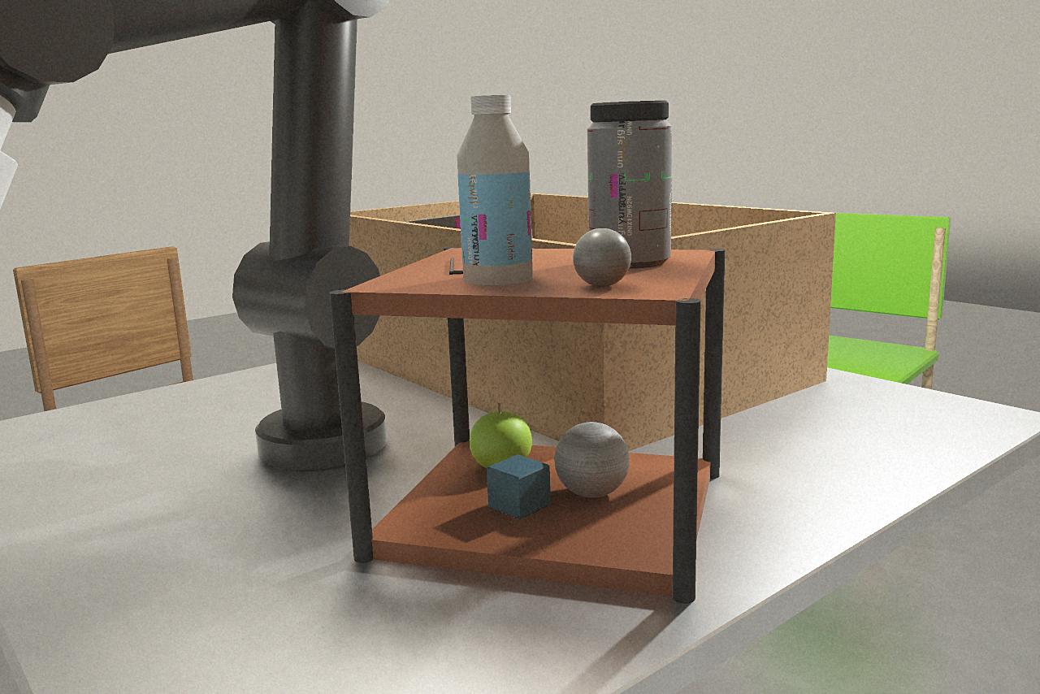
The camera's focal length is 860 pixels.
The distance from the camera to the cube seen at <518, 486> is 722 mm.
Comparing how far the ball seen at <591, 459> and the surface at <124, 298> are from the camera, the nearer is the ball seen at <591, 459>.
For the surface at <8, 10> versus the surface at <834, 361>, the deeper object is the surface at <834, 361>.
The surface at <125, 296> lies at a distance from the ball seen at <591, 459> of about 1964 mm.
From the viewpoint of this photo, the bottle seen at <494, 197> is 643 mm away.
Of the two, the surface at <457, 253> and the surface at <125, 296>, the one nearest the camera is the surface at <457, 253>.
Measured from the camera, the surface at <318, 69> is 850 mm away.
